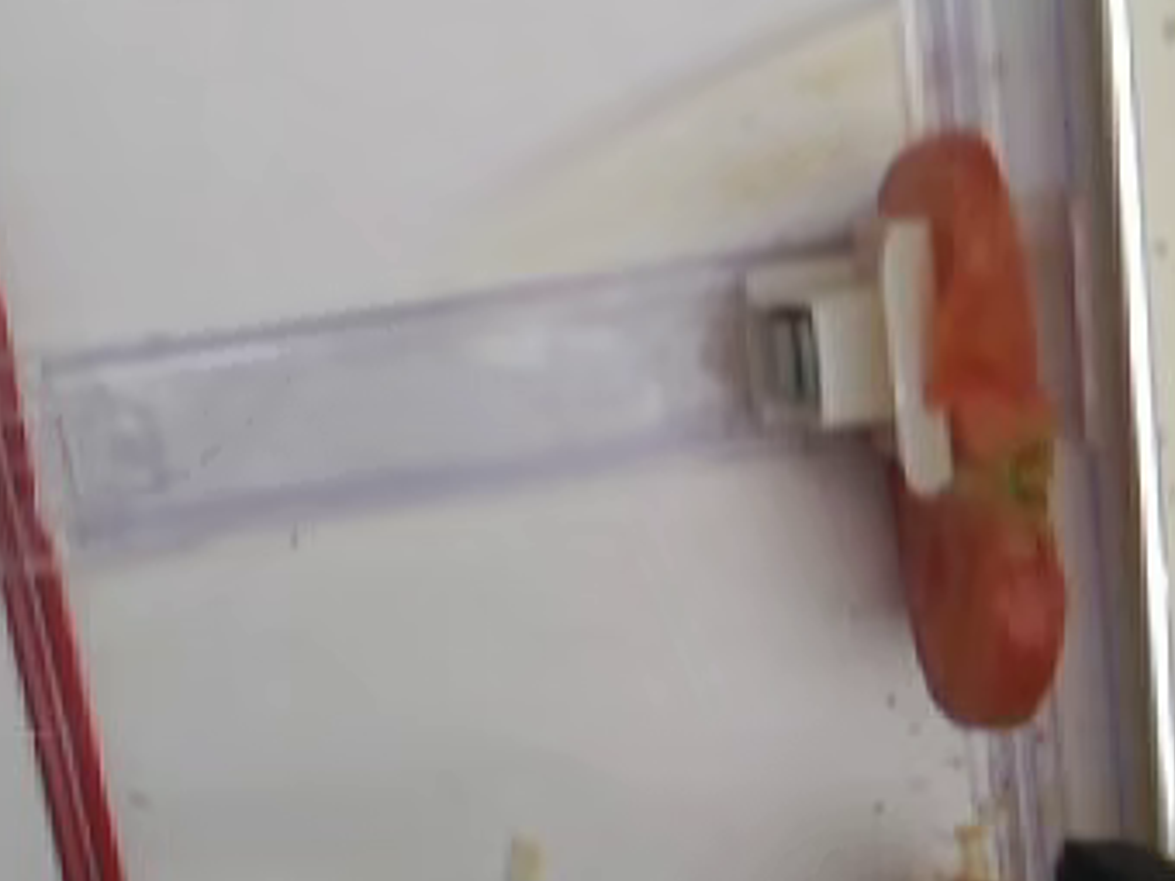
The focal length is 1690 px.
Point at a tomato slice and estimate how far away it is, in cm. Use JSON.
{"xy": [979, 554], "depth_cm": 24.7}
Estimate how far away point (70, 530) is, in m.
0.29
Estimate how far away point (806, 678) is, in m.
0.30
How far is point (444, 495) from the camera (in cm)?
29.3
